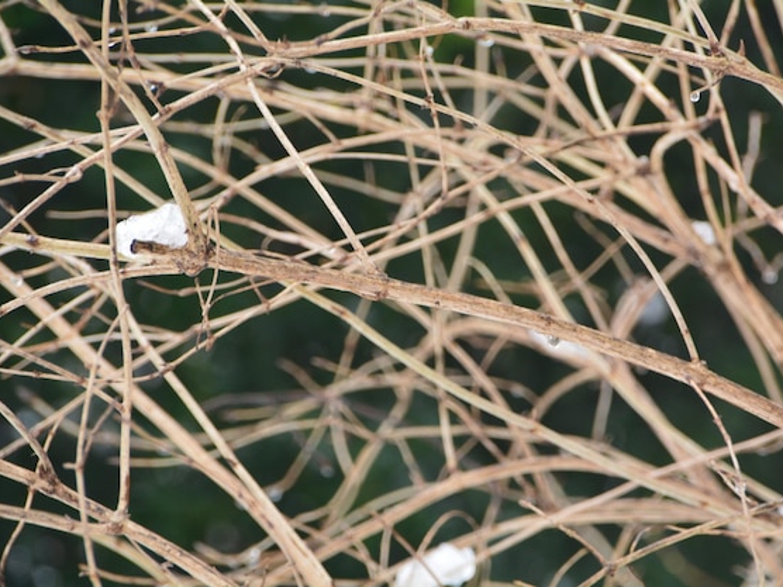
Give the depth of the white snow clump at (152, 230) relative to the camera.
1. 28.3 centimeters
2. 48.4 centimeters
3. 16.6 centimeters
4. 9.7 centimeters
2.
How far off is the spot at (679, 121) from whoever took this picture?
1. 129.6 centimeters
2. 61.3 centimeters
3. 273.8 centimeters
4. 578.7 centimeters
2.
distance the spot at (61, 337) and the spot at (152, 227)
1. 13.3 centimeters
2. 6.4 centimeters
1.
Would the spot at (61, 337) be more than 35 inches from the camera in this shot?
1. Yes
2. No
2.
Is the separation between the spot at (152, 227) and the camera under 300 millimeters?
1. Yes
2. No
2.
